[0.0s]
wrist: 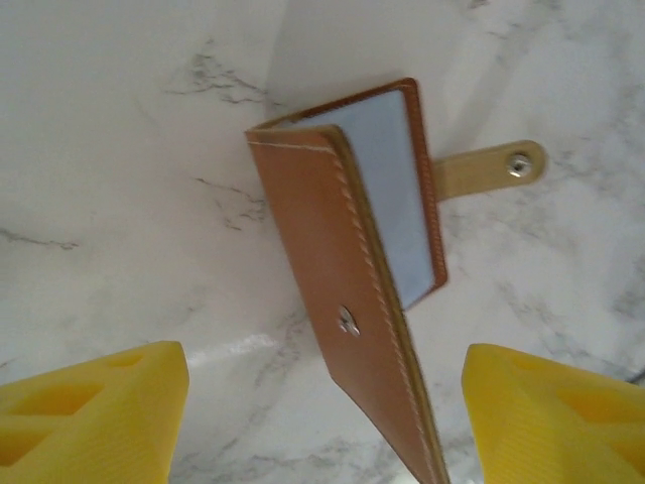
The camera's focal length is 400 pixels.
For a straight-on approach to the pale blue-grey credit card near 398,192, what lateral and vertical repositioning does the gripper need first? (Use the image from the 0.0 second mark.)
1.2 inches to the right, then 0.3 inches up
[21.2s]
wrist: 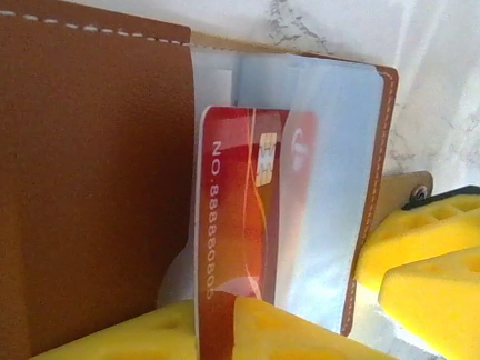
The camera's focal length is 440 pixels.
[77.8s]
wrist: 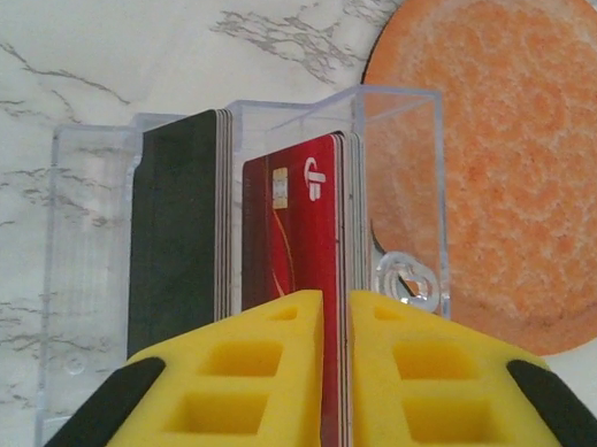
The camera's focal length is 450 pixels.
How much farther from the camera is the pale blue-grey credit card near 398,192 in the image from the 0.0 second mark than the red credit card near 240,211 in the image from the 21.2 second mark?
3.3 inches
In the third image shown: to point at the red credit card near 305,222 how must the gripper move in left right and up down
0.3 inches to the left, then 0.5 inches up
